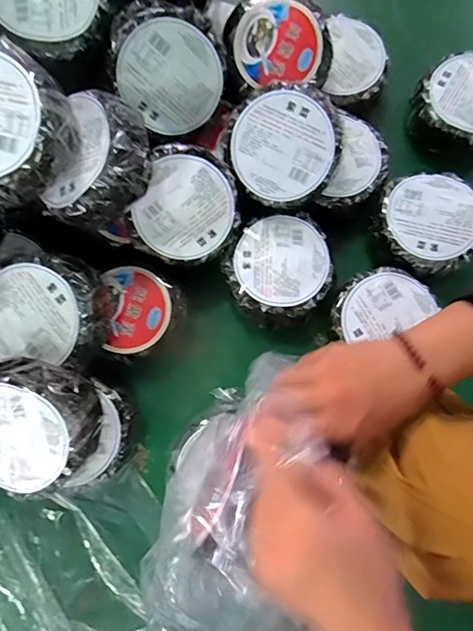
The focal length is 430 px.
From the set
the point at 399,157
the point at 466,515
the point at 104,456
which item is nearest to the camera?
the point at 466,515

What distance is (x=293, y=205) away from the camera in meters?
0.694

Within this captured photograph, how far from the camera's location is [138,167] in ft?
1.895

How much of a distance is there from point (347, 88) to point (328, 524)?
74.0cm

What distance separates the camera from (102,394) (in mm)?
670

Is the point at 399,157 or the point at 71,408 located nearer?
the point at 71,408

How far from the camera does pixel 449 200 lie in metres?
0.707

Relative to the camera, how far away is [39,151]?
509mm

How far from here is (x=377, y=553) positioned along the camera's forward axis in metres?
0.239

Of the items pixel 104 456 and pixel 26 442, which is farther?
pixel 104 456

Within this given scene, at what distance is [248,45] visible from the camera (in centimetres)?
68.3

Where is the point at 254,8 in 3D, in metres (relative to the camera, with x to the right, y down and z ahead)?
(0.030, -0.486, 0.679)

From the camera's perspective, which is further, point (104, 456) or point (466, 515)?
point (104, 456)

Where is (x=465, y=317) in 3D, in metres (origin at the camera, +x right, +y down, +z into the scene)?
(0.182, 0.001, 0.335)

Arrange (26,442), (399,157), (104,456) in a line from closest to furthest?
(26,442)
(104,456)
(399,157)

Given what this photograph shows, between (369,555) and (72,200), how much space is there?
1.711 feet

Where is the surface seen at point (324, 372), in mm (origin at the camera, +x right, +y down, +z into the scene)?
(70, 44, 339)

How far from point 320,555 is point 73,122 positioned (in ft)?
1.788

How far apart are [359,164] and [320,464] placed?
593 millimetres

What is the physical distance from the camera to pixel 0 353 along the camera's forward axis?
62.9cm

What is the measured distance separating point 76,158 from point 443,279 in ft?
1.999

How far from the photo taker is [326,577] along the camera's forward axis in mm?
235

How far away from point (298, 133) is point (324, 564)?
0.573 meters
